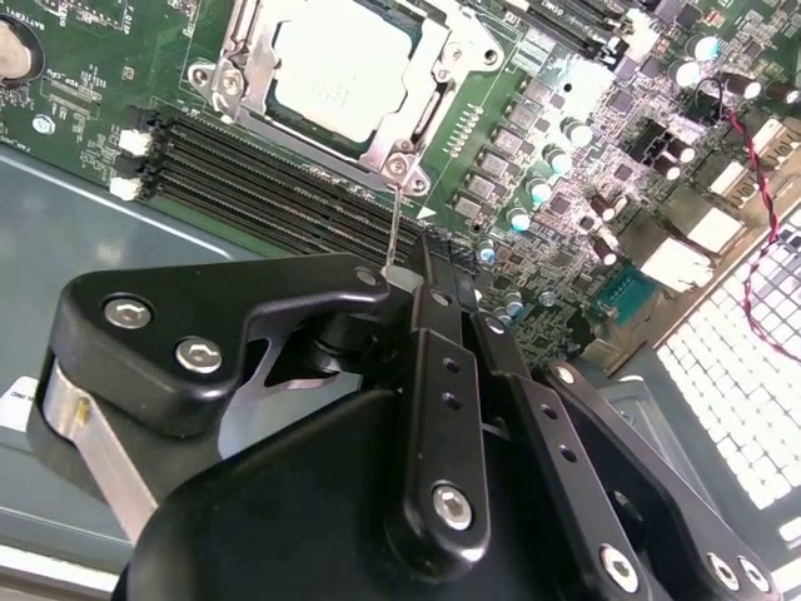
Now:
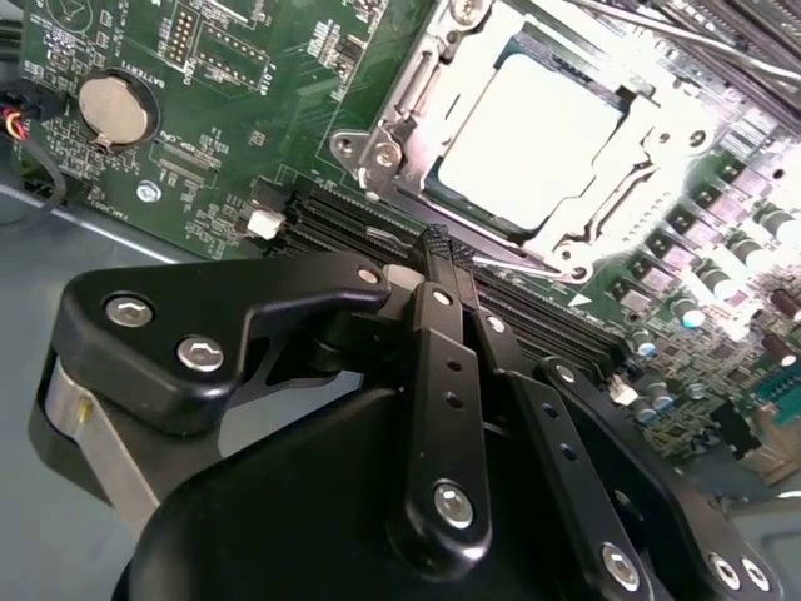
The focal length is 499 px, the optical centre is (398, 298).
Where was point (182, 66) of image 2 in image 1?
[56, 11]
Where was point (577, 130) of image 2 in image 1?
[382, 51]
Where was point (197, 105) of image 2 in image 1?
[73, 45]
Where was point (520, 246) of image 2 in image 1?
[357, 159]
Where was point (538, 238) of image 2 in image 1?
[371, 151]
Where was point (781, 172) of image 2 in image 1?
[569, 86]
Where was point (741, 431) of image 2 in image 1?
[585, 331]
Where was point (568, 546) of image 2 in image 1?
on the gripper
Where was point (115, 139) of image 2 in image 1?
[6, 75]
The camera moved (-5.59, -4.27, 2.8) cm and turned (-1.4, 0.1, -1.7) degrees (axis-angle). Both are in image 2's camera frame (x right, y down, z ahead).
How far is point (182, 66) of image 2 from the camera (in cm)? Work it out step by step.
Match in image 1: (56, 11)
Lens distortion: small
Without the rotation = (56, 11) rotated by (1.4, -0.1, 1.7) degrees = (59, -16)
Disparity in x = 59 - 182 = -123 px
Pixels from centre = 59 - 398 = -339 px
Depth = (focal length * move right - pixels from centre * move ahead) / disparity = (499 * (-5.59) - (-339) * 2.8) / (-123) = (-2789.41 - (-949.2)) / (-123) = -1840.21 / (-123) = 15.0 cm
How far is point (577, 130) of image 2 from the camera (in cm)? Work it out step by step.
Match in image 1: (382, 51)
Lens distortion: small
Without the rotation = (382, 51) rotated by (1.4, -0.1, 1.7) degrees = (389, 35)
Disparity in x = 389 - 577 = -188 px
Pixels from centre = 389 - 398 = -9 px
Depth = (focal length * move right - pixels from centre * move ahead) / disparity = (499 * (-5.59) - (-9) * 2.8) / (-188) = (-2789.41 - (-25.2)) / (-188) = -2764.21 / (-188) = 14.7 cm
